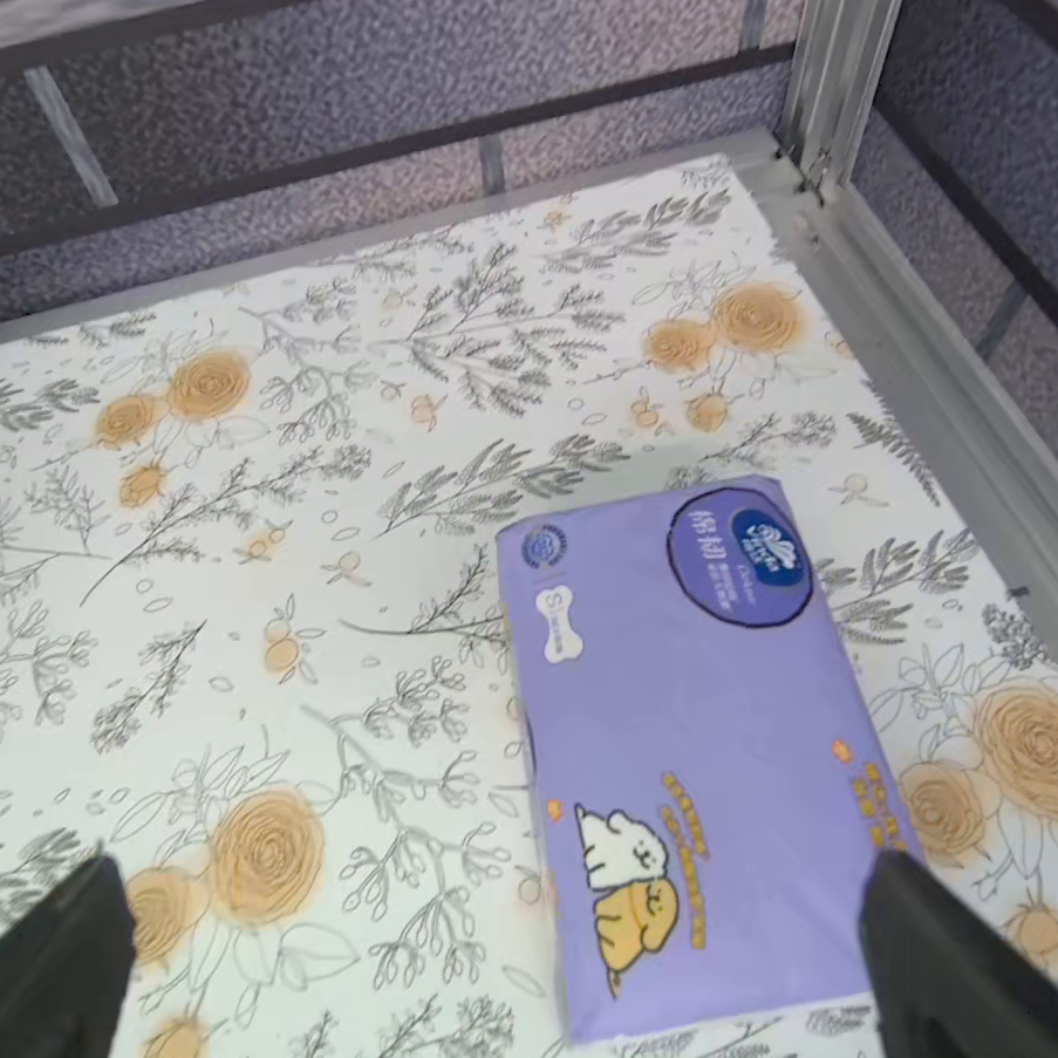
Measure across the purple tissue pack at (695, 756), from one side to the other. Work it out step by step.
True size ≈ 9.4 cm
Edges: (530, 782), (875, 728)
Apparent size = √((875 − 530)² + (782 − 728)²) = 349 px
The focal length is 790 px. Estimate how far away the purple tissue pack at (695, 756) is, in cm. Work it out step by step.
Distance from the camera = focal length × true size / apparent size = 790 × 9.4 / 349 = 21.3 cm
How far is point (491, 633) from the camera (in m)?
0.298
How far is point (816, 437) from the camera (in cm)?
33.0
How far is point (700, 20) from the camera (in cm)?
43.8
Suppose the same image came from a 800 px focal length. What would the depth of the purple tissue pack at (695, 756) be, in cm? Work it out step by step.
Distance from the camera = focal length × true size / apparent size = 800 × 9.4 / 349 = 21.5 cm
